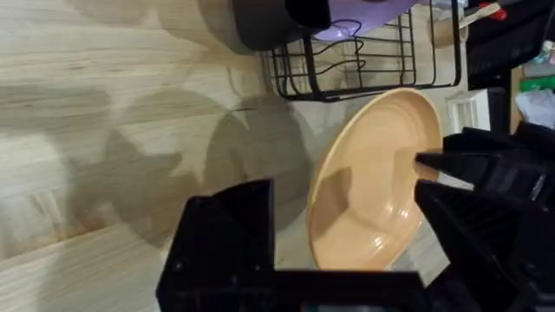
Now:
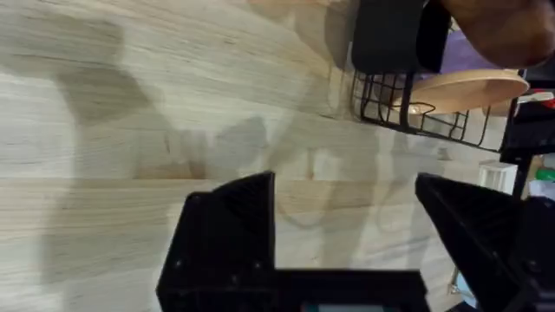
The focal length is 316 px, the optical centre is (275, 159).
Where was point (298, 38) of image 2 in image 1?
[171, 35]
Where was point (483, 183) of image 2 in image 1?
[456, 117]
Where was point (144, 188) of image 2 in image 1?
[25, 264]
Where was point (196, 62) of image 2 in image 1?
[41, 104]
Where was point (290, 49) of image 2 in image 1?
[164, 51]
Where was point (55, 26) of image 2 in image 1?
out of view
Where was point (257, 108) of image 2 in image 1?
[145, 129]
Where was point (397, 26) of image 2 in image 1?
out of view
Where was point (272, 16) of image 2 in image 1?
[126, 20]
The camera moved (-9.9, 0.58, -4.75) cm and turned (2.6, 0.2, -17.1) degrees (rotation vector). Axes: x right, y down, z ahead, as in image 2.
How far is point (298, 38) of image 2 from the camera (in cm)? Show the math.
In image 1: (171, 35)
Lens distortion: small
With the camera's turn undone = (171, 35) rotated by (-2.6, -0.2, 17.1) degrees = (210, 26)
Disparity in x = 210 − 298 = -88 px
Pixels from centre = 210 − 275 = -65 px
Depth = (focal length × move right − pixels from centre × move ahead) ÷ disparity = (316 × (-9.9) − (-65) × (-4.75)) ÷ (-88) = (-3128.4 − 308.75) ÷ (-88) = -3437.15 ÷ (-88) = 39.1 cm
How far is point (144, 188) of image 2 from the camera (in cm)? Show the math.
In image 1: (25, 264)
Lens distortion: small
With the camera's turn undone = (25, 264) rotated by (-2.6, -0.2, 17.1) degrees = (-2, 200)
Disparity in x = -2 − 144 = -146 px
Pixels from centre = -2 − 275 = -277 px
Depth = (focal length × move right − pixels from centre × move ahead) ÷ disparity = (316 × (-9.9) − (-277) × (-4.75)) ÷ (-146) = (-3128.4 − 1315.75) ÷ (-146) = -4444.15 ÷ (-146) = 30.4 cm
